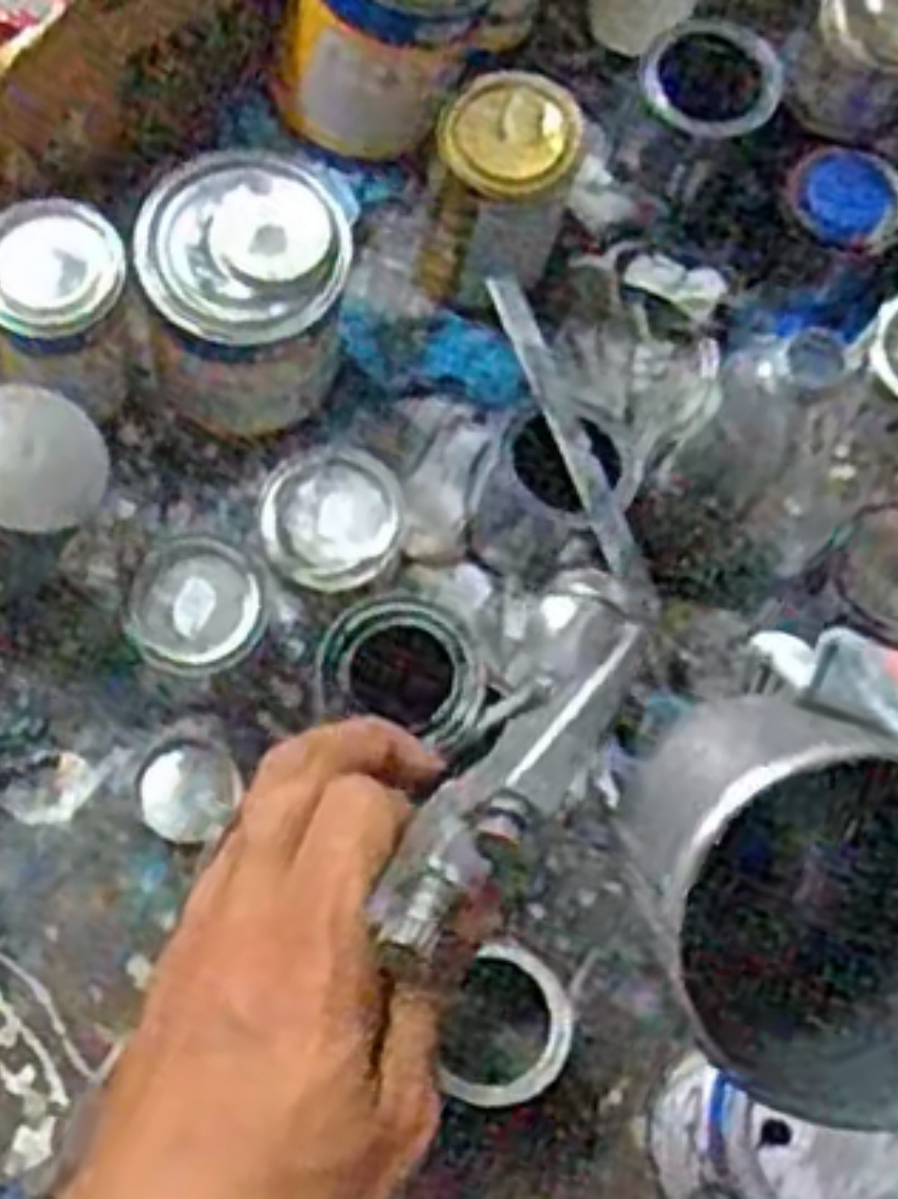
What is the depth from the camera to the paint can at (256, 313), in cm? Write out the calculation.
Edge pixels: (243, 150), (243, 439)
Physical size parallel to the image plane ≈ 14.9 cm
Apparent size = 439 - 150 = 289 px
Focal length ≈ 1620 px
Distance = focal length · physical size / apparent size = 1620 · 14.9 / 289 = 83.5 cm
